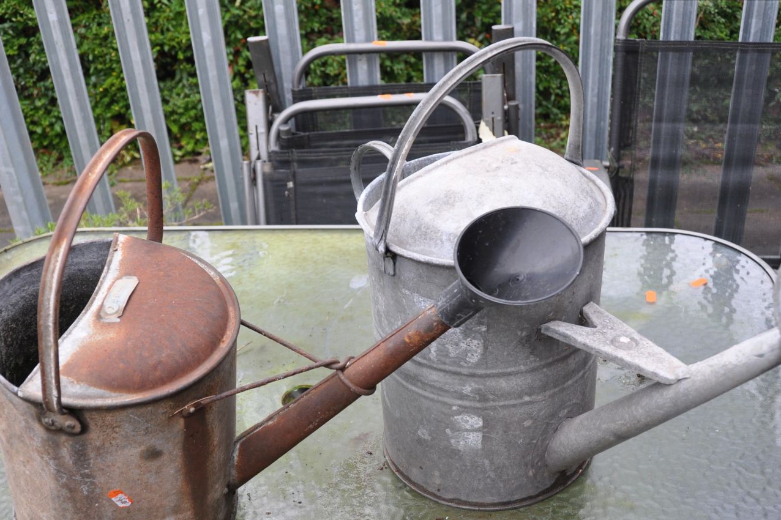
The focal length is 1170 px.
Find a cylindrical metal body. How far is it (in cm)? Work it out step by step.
Position in the image: (500, 349)
Edge pixels: (477, 505), (487, 144)
Size in pixels = √((487 − 477)² + (505 − 144)²) = 361 px
Real size ≈ 36.5 cm
Distance = focal length × real size ÷ size in pixels = 1170 × 36.5 ÷ 361 = 118.3 cm
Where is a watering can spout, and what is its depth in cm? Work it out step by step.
Position in the image: (477, 286)
Edge pixels: (228, 482), (564, 223)
Size in pixels = √((564 − 228)² + (482 − 223)²) = 424 px
Real size ≈ 40.2 cm
Distance = focal length × real size ÷ size in pixels = 1170 × 40.2 ÷ 424 = 110.9 cm
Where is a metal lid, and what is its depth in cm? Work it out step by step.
Position in the image: (485, 193)
Edge pixels: (357, 217), (598, 179)
Size in pixels = √((598 − 357)² + (217 − 179)²) = 244 px
Real size ≈ 23.8 cm
Distance = focal length × real size ÷ size in pixels = 1170 × 23.8 ÷ 244 = 114.1 cm
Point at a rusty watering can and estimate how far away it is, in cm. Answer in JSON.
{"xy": [164, 385], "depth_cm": 107.1}
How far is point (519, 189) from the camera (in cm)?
113.0
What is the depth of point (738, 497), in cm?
126.1
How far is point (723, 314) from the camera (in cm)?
156.7
